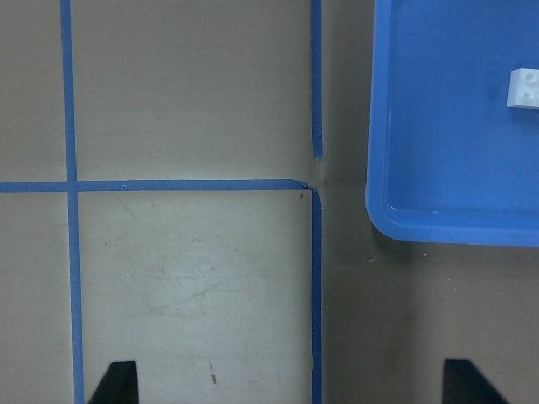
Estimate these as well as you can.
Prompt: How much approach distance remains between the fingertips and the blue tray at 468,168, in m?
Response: 0.317 meters

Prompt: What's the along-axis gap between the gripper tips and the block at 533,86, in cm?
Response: 29.7 centimeters

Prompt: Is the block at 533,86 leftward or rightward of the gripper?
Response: right

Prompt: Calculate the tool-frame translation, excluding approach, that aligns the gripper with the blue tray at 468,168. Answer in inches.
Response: right 7.3 inches, up 1.5 inches

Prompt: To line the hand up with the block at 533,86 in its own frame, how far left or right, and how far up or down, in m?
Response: right 0.231 meters, up 0.113 meters

